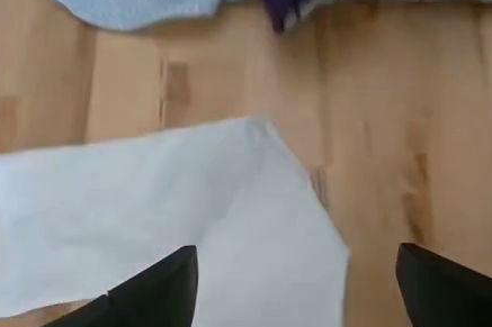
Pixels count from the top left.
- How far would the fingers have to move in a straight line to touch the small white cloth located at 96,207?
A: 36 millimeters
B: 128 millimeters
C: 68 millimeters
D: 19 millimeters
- B: 128 millimeters
